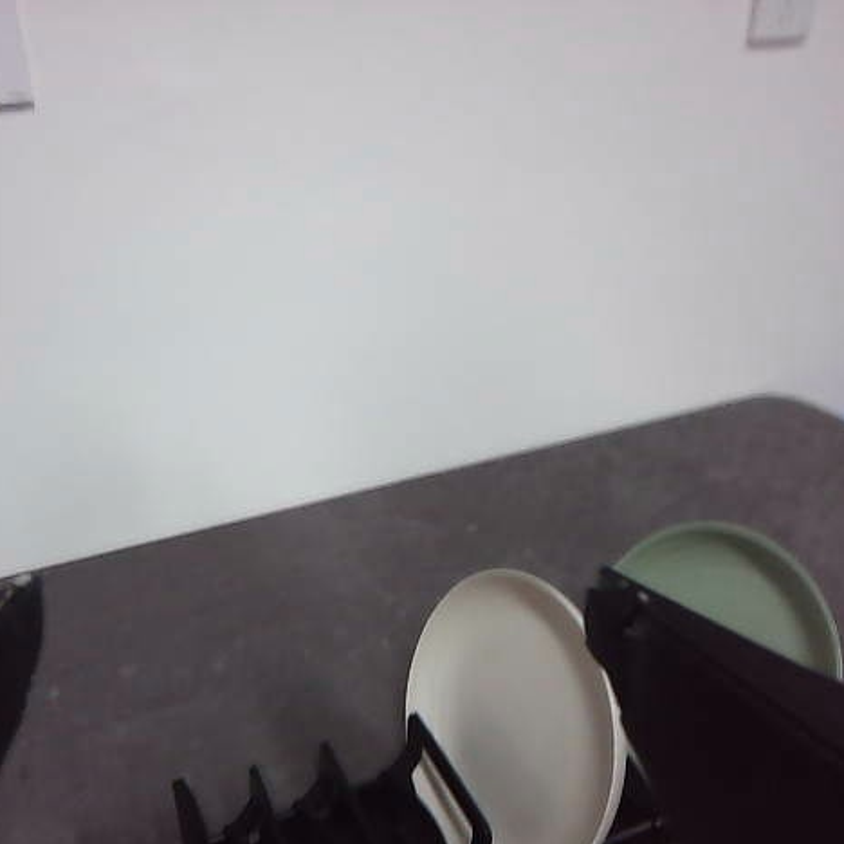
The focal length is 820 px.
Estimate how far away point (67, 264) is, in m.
0.761
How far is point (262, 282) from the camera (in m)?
0.831
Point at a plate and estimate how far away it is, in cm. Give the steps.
Location: (720, 568)
Edge pixels: (653, 535), (836, 626)
Apparent span = √((836 - 653)² + (626 - 535)²) = 204 px
Real span ≈ 13.9 cm
Distance = focal length · real span / apparent span = 820 · 13.9 / 204 = 55.9 cm
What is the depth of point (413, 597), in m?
0.809
